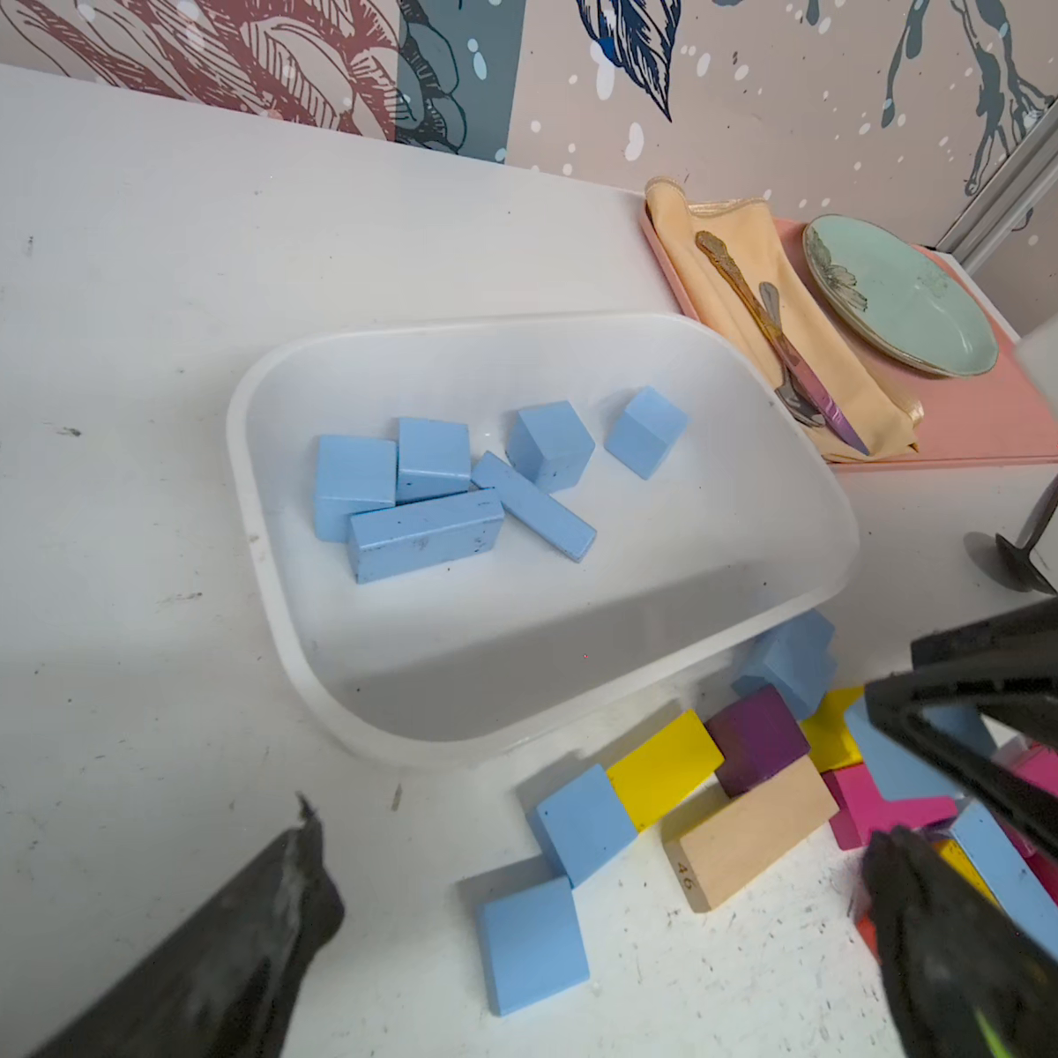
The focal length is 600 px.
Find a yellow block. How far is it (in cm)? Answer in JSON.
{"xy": [674, 762], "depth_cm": 24.0}
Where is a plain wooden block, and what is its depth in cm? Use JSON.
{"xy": [768, 821], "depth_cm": 23.7}
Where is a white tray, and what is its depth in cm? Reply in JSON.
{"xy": [439, 663], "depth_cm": 24.0}
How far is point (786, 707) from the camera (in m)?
0.251
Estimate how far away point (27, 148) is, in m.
0.313
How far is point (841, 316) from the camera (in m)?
0.491
